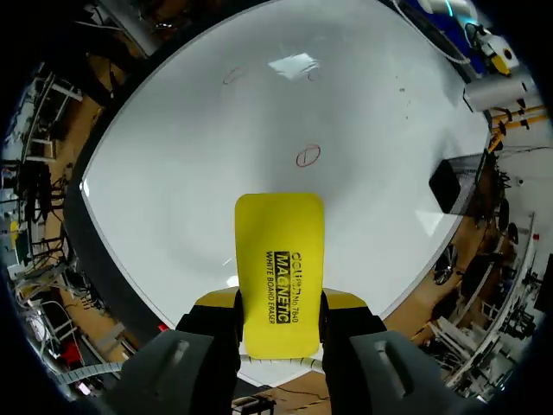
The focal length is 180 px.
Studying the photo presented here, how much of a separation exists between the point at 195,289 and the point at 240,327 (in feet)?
0.565

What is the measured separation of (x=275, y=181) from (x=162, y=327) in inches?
12.40

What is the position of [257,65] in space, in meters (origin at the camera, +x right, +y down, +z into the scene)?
(-0.035, -0.209, 0.197)

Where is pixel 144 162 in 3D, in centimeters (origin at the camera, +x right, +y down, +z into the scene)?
(-20.3, -7.4, 20.8)

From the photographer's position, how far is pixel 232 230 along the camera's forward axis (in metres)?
0.215

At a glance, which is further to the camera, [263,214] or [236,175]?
[236,175]

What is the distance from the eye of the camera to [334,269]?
21.9 centimetres

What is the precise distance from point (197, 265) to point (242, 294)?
15.5 centimetres

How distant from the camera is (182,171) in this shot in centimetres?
20.9

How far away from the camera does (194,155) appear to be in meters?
0.208

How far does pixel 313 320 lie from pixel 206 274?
0.569 feet

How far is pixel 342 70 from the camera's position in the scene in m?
0.198

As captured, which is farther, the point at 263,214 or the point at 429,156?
the point at 429,156

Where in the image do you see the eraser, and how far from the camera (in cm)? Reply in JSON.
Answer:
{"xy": [279, 277], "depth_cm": 9.4}

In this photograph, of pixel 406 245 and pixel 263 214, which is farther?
pixel 406 245

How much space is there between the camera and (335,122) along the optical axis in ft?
0.673

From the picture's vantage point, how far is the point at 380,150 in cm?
20.8

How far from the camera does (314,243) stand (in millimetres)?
96
